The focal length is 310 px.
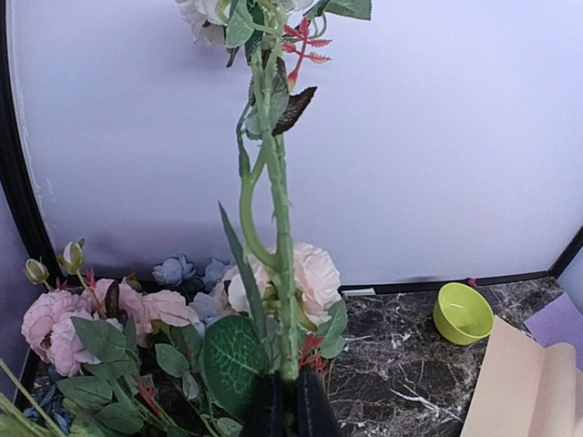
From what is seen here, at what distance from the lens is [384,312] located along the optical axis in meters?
0.463

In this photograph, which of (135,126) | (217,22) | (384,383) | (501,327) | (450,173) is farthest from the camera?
(501,327)

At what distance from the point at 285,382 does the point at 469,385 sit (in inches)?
17.49

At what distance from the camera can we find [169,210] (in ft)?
1.231

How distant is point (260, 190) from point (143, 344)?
0.738 ft

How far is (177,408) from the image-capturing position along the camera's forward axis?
0.265 meters

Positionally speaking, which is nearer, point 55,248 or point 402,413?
point 402,413

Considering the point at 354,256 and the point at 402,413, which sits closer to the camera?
the point at 402,413

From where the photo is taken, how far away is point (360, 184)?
0.392 metres

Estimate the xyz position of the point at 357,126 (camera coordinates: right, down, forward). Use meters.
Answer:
(0.085, -0.107, 0.341)

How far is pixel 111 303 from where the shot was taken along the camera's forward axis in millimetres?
260

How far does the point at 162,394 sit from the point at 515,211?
635mm

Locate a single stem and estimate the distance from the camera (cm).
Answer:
(285, 274), 8.7 cm

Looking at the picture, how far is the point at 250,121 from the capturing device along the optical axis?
0.097 meters

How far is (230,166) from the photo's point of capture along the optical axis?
1.148 feet

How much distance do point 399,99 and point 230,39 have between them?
29.5 centimetres

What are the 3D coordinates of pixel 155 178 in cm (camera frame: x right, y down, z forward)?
(-15.1, -4.8, 34.5)

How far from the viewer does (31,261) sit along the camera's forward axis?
0.274m

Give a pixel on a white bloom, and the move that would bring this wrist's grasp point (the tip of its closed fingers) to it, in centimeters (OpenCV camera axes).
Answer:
[204,17], offset (-3.0, -12.5, -0.1)
